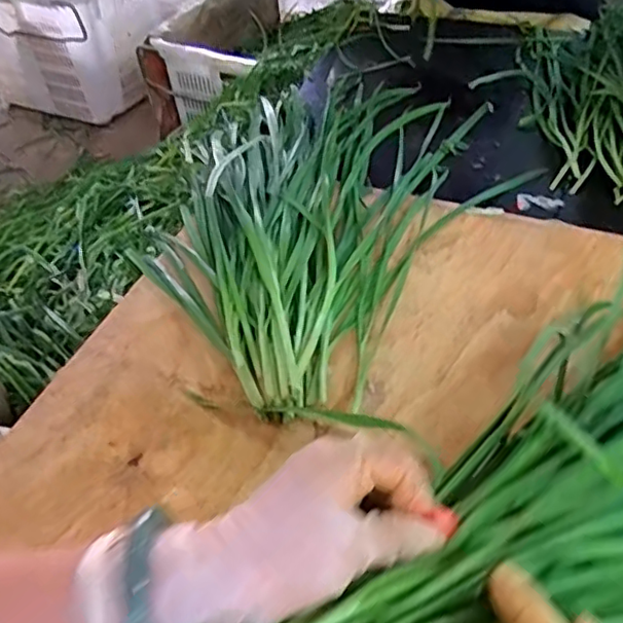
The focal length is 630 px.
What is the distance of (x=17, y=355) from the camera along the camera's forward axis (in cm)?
74.7

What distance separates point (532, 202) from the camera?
68.1 centimetres

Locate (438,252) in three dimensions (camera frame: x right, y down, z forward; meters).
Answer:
(0.121, -0.056, 0.600)

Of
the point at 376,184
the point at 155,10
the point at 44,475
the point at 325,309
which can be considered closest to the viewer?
the point at 44,475

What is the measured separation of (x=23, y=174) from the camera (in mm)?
1608

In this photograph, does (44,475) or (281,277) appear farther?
(281,277)

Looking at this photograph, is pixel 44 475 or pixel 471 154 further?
pixel 471 154

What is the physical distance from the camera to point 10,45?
1757 mm

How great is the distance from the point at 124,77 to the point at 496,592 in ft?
6.156

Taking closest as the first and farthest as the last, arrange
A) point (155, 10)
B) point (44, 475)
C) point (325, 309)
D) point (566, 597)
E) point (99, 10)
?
point (566, 597) → point (44, 475) → point (325, 309) → point (99, 10) → point (155, 10)

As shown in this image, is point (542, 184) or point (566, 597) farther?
point (542, 184)

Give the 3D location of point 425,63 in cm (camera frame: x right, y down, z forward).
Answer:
(16.5, -36.1, 91.6)

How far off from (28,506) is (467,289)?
38.9 cm

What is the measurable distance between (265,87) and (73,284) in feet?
1.819

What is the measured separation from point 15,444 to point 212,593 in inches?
11.32

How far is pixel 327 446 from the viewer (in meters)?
0.283

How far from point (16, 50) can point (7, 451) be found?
1670mm

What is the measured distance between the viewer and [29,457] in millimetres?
457

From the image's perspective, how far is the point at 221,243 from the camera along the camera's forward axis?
0.599m

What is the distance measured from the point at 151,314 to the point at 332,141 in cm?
31.0

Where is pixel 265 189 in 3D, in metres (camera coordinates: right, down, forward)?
(-0.046, -0.123, 0.635)

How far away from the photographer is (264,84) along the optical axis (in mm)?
1208

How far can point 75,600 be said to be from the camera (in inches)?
9.43
